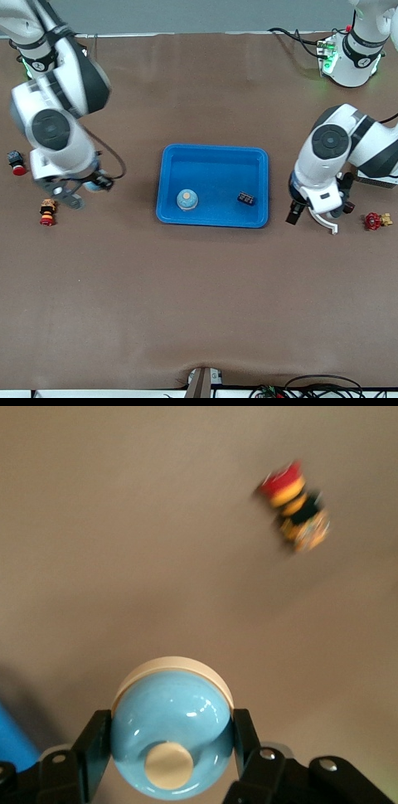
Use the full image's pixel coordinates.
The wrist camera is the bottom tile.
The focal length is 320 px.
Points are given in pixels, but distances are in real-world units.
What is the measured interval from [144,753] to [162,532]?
22.4 centimetres

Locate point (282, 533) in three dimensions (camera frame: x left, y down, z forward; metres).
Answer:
(-0.086, -0.073, 0.334)

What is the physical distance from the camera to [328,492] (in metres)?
0.335

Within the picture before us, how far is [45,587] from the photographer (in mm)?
301

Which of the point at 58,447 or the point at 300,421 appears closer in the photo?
the point at 58,447

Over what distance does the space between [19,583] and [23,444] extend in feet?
0.405

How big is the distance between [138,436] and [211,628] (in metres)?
0.197

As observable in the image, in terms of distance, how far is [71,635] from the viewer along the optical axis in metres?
0.314

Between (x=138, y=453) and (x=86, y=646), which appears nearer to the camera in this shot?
(x=138, y=453)

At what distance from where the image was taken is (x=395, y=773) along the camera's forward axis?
43.0 centimetres

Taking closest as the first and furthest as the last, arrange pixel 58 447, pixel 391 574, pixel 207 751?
pixel 207 751, pixel 58 447, pixel 391 574

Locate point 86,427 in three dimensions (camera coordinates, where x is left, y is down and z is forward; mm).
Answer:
(100, -158, 281)

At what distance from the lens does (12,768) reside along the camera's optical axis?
105 mm

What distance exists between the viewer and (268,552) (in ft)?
1.100

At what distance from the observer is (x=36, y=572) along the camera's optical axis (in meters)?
0.297

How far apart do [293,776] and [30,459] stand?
1.015 feet

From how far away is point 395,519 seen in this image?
1.165ft
